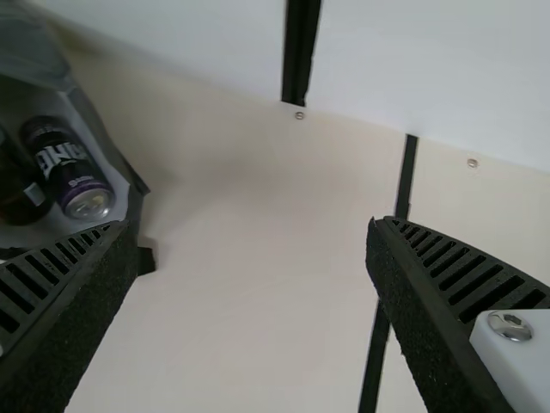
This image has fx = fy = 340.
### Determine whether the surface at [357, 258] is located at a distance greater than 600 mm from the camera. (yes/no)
no

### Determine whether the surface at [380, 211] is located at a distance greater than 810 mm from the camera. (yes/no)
no

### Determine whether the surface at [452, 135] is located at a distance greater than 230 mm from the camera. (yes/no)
yes

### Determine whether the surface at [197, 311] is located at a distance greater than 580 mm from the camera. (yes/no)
no

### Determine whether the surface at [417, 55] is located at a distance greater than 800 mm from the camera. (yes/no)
no

